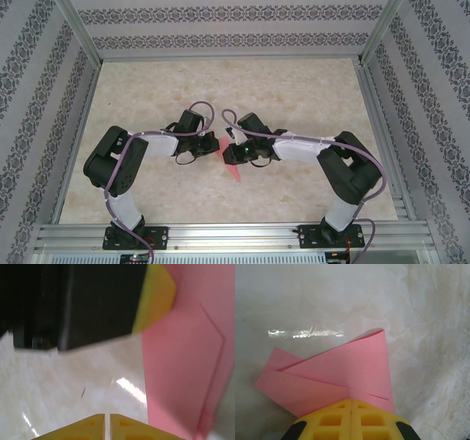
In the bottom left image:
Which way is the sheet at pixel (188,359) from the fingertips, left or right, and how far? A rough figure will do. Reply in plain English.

I'd say 47mm to the right.

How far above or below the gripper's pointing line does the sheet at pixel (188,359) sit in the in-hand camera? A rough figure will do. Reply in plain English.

Looks like 21mm up.

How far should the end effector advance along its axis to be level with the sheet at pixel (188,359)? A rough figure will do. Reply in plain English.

The sheet at pixel (188,359) is 27mm ahead.

